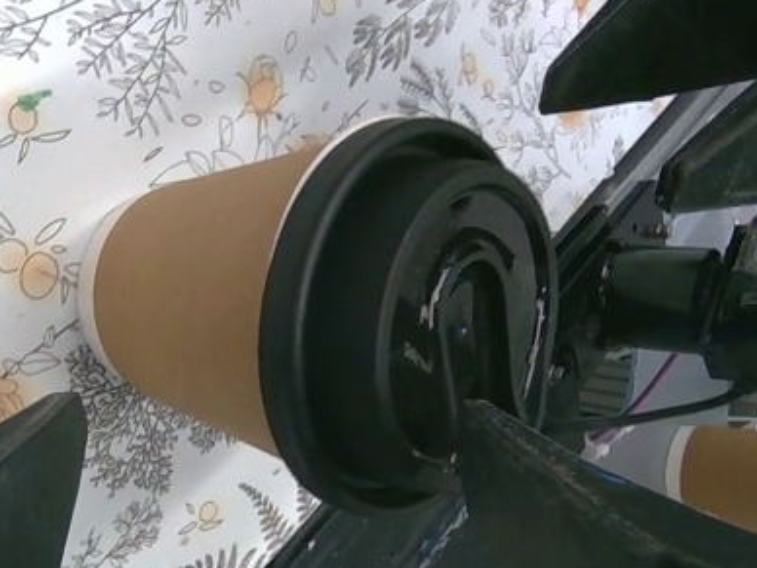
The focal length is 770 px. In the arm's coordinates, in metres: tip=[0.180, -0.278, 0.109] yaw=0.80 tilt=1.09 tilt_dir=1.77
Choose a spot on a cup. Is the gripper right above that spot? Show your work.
Cup: at (311, 297)
Where the gripper would land: (268, 415)
Error right in the picture: about 0.002 m
Error up in the picture: about 0.023 m
Picture right, in the arm's axes = (cos(yaw), sin(yaw)) = (cos(0.80), sin(0.80)) = (0.697, 0.717)
Picture up, in the arm's axes = (-sin(yaw), cos(yaw)) = (-0.717, 0.697)
Move = error right * picture right + error up * picture up = 0.002 * (0.697, 0.717) + 0.023 * (-0.717, 0.697) = (-0.015, 0.017) m
Goal = tip + move = (0.180, -0.278) + (-0.015, 0.017) = (0.165, -0.261) m
Distance to move = sqrt((-0.015)^2 + 0.017^2) = 0.023 m
Lined up (within 0.02 m)? 0.023 >= 0.02, so no
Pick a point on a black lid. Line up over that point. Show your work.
Black lid: at (410, 291)
Where the gripper would land: (268, 415)
Error right in the picture: about 0.016 m
Error up in the picture: about 0.024 m
Picture right, in the arm's axes = (cos(yaw), sin(yaw)) = (cos(0.80), sin(0.80)) = (0.697, 0.717)
Picture up, in the arm's axes = (-sin(yaw), cos(yaw)) = (-0.717, 0.697)
Move = error right * picture right + error up * picture up = 0.016 * (0.697, 0.717) + 0.024 * (-0.717, 0.697) = (-0.006, 0.028) m
Goal = tip + move = (0.180, -0.278) + (-0.006, 0.028) = (0.174, -0.250) m
Distance to move = sqrt((-0.006)^2 + 0.028^2) = 0.029 m
Lined up already (within 0.02 m)? 0.029 >= 0.02, so no
